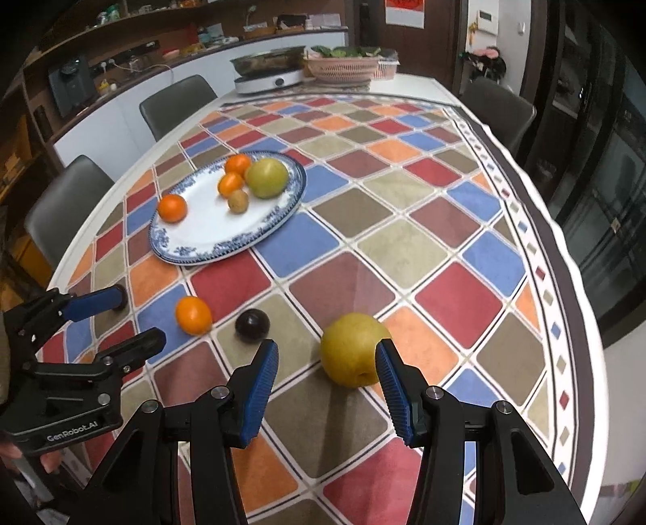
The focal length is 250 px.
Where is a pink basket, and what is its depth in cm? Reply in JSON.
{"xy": [347, 67], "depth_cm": 51.4}
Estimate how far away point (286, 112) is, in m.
0.47
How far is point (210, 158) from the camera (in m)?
0.38
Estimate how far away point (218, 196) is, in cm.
29.7
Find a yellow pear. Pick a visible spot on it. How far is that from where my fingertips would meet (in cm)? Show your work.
Where the fingertips would meet: at (328, 346), depth ≈ 12.9 cm
Yellow pear: at (355, 349), depth ≈ 14.0 cm
Forward = object depth - fingertip depth = 14.0 - 12.9 = 1.1 cm
Right of the fingertips ≈ 1.6 cm
Down from the fingertips ≈ 0.5 cm
Distance = √(forward² + right² + down²) = √(1.1² + 1.6² + 0.5²) = 2.0 cm
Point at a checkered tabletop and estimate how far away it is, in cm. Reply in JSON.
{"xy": [403, 242], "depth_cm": 23.7}
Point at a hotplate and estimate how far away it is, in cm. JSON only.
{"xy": [270, 83], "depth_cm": 58.2}
